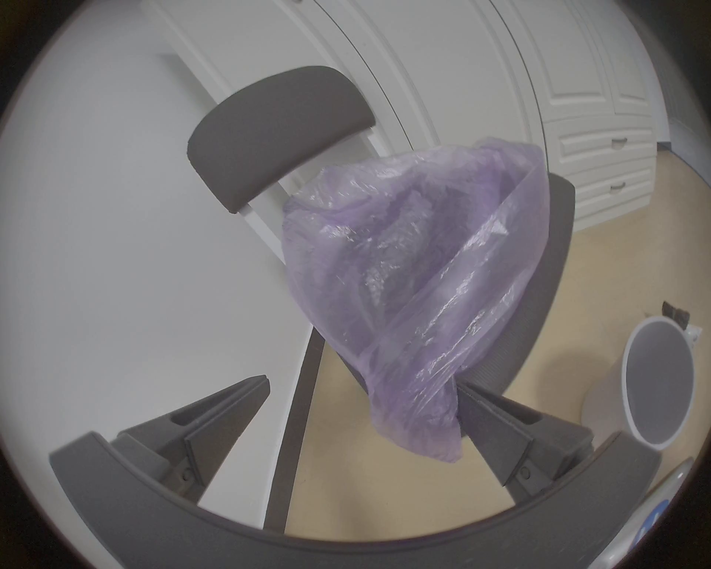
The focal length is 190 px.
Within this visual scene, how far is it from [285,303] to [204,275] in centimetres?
31.5

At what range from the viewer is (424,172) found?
24.6cm

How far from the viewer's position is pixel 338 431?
1.728 ft

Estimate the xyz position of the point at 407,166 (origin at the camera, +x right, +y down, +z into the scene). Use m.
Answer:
(0.079, -0.180, 0.258)

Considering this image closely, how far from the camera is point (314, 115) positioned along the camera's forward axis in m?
0.297

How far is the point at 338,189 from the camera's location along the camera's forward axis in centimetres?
24.6

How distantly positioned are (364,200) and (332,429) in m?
0.665

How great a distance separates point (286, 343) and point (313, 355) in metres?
0.134

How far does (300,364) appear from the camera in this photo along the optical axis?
688 mm

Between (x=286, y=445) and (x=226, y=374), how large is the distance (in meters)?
0.312

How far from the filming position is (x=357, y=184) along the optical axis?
9.88 inches

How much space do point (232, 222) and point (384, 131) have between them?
22.49 inches

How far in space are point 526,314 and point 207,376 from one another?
0.621m

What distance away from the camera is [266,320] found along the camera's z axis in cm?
62.3

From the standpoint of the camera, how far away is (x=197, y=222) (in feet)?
1.561

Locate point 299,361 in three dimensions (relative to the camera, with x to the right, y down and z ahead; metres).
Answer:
(-0.212, 0.288, 0.687)

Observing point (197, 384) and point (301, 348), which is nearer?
point (197, 384)

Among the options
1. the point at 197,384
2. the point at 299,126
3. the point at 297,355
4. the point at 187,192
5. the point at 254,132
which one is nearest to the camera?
the point at 254,132

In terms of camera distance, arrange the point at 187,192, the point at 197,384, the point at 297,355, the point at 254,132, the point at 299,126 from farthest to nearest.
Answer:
the point at 297,355, the point at 187,192, the point at 197,384, the point at 299,126, the point at 254,132

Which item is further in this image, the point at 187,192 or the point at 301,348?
the point at 301,348

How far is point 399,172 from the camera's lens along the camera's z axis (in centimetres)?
25.8

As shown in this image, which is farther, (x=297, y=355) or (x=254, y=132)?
(x=297, y=355)

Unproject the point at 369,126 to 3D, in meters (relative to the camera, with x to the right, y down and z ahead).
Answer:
(0.035, -0.379, 0.376)
